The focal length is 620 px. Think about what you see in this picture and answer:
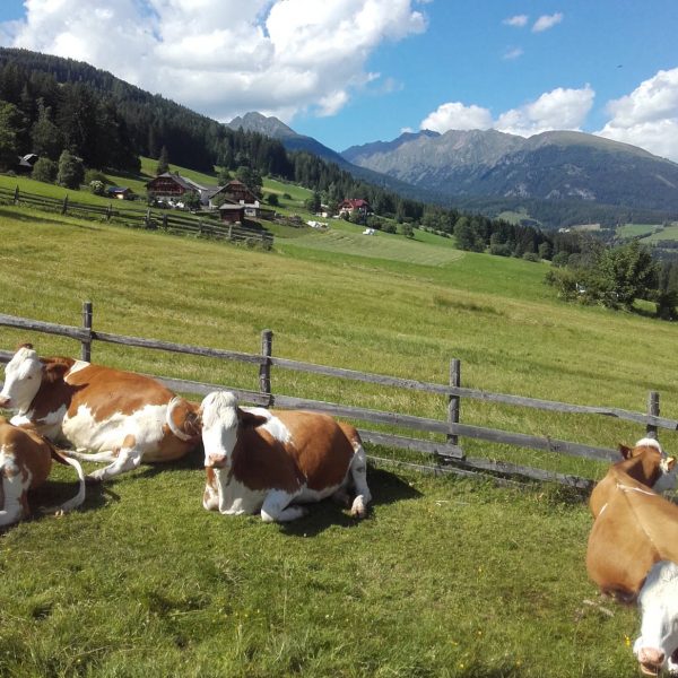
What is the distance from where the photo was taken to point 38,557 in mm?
5375

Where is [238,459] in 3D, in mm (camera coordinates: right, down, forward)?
(-1046, 1259, 6461)

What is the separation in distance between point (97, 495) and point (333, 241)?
72481 millimetres

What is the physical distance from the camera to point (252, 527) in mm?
6363

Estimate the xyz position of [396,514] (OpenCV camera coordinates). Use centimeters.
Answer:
(66, 202, 711)

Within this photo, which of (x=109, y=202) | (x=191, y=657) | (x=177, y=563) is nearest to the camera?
(x=191, y=657)

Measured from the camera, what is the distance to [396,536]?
659 centimetres

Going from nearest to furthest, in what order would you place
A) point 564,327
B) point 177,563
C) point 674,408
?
point 177,563
point 674,408
point 564,327

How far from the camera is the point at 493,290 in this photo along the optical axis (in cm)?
5178

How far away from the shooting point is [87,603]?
4.68 metres

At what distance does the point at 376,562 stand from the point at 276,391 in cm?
649

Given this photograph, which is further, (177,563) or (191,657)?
(177,563)

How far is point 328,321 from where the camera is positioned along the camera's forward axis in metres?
23.9

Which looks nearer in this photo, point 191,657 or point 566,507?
point 191,657

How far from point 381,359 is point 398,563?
12530 mm

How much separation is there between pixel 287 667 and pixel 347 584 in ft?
4.43

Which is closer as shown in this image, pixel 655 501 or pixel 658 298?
pixel 655 501

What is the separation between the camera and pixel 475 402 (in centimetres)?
1467

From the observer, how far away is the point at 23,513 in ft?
19.7

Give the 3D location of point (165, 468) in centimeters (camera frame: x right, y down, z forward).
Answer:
(-217, 162, 772)

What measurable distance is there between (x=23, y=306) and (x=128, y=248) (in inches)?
645

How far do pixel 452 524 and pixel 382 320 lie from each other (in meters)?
19.7

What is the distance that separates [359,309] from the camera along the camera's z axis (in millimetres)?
28094
